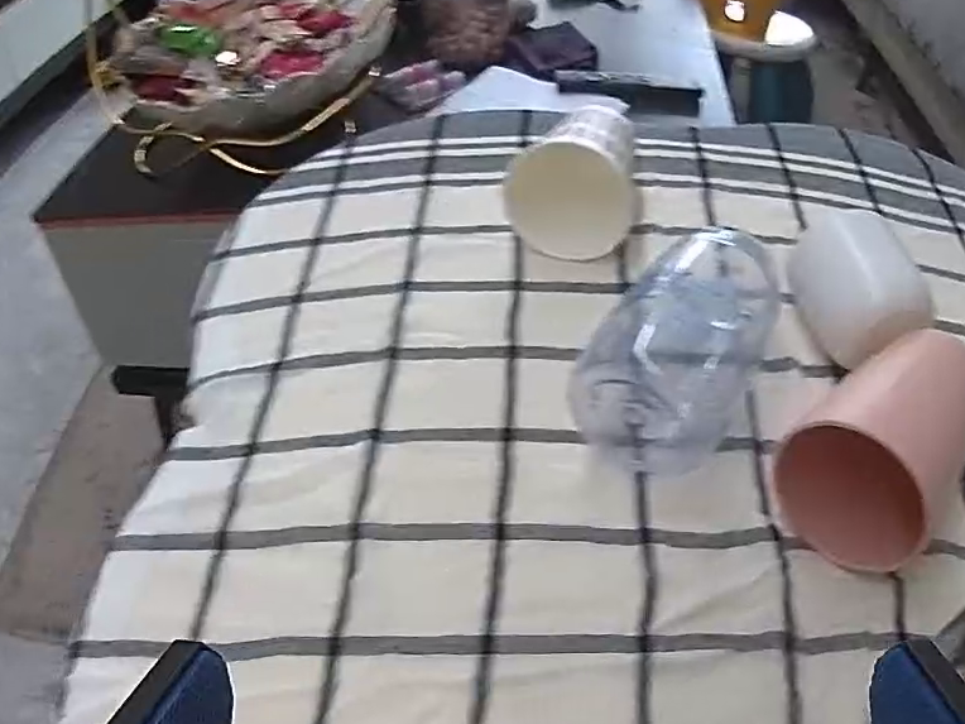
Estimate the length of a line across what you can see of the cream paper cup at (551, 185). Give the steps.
Physical span ≈ 7.3 cm
Endpoints: (502, 189), (635, 180)
Span in pixels = √((635 - 502)² + (189 - 180)²) = 133 px
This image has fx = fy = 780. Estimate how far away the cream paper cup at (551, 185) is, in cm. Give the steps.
Distance = focal length · physical span / span in pixels = 780 · 7.3 / 133 = 42.8 cm
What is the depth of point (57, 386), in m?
1.019
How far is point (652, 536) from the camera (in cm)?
32.2
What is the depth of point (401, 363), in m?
0.380
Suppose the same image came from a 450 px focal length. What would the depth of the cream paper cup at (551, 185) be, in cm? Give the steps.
Distance = focal length · physical span / span in pixels = 450 · 7.3 / 133 = 24.7 cm
